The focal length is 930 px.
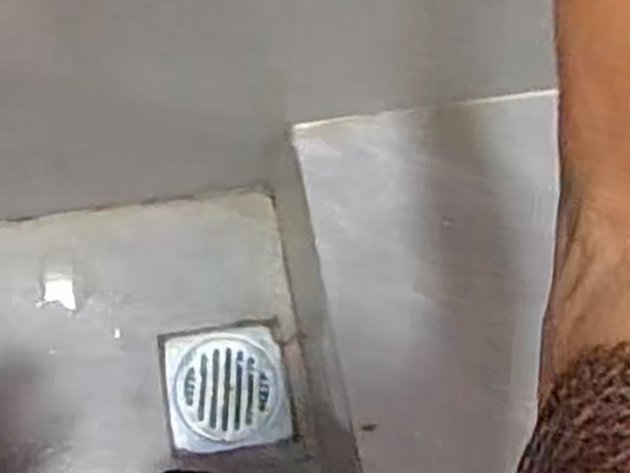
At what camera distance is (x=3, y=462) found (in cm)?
71.6

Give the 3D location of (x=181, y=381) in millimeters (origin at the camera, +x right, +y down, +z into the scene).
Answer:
(-112, 122, 780)

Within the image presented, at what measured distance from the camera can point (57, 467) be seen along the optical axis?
0.73m

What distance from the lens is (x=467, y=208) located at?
2.196 ft

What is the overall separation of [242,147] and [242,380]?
196 millimetres

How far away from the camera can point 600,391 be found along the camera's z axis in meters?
0.27

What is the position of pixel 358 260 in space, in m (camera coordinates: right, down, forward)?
(0.030, 0.018, 0.698)

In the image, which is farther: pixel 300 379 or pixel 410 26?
pixel 300 379

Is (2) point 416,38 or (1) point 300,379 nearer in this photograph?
(2) point 416,38

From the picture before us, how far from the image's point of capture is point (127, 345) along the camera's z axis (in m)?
0.78

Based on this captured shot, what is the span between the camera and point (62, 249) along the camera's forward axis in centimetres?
77.5

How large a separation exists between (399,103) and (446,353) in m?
0.18

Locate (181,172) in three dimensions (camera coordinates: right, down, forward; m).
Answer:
(-0.112, -0.053, 0.774)

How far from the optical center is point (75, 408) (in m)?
0.76

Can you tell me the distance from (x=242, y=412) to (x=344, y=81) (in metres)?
0.29

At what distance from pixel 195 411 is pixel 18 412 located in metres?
0.15

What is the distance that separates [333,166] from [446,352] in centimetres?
15.3

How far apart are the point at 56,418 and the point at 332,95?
1.134 ft

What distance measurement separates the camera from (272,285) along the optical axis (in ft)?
2.63

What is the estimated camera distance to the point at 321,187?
69.9cm

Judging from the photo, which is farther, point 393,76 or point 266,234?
point 266,234
